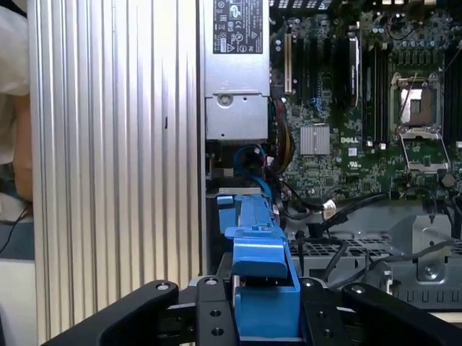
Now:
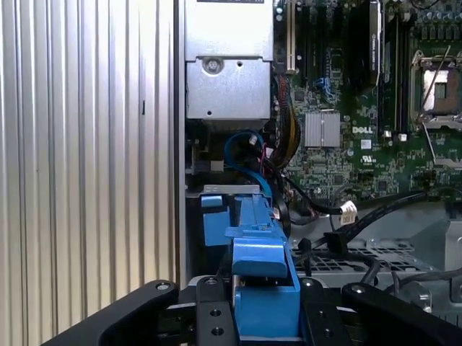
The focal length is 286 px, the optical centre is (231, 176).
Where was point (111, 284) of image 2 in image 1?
[140, 269]
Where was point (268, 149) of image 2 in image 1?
[269, 158]
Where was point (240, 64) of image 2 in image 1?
[245, 99]
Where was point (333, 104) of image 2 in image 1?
[324, 119]
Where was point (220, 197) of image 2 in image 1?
[231, 197]
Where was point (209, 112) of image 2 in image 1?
[223, 135]
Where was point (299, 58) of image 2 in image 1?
[295, 81]
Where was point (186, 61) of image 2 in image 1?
[206, 97]
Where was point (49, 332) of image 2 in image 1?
[91, 308]
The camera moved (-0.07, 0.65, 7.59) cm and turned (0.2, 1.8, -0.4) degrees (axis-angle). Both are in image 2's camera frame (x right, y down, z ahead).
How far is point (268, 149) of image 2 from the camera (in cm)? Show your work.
Match in image 1: (269, 158)
Lens distortion: small
Without the rotation = (269, 158) rotated by (-0.2, -1.8, 0.4) degrees = (260, 159)
Shift in y = 159 - 149 = 10 px
Pixels from centre = 159 - 176 = -17 px
Depth = (focal length × move down - pixels from centre × move ahead) / shift = (286 × 0.65 - (-17) × 7.59) / 10 = (185.9 - (-129.03)) / 10 = 314.93 / 10 = 31.5 cm
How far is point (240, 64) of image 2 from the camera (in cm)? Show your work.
Match in image 1: (245, 99)
Lens distortion: small
Without the rotation = (245, 99) rotated by (-0.2, -1.8, 0.4) degrees = (237, 100)
Shift in y = 100 - 64 = 36 px
Pixels from centre = 100 - 176 = -76 px
Depth = (focal length × move down - pixels from centre × move ahead) / shift = (286 × 0.65 - (-76) × 7.59) / 36 = (185.9 - (-576.84)) / 36 = 762.74 / 36 = 21.2 cm
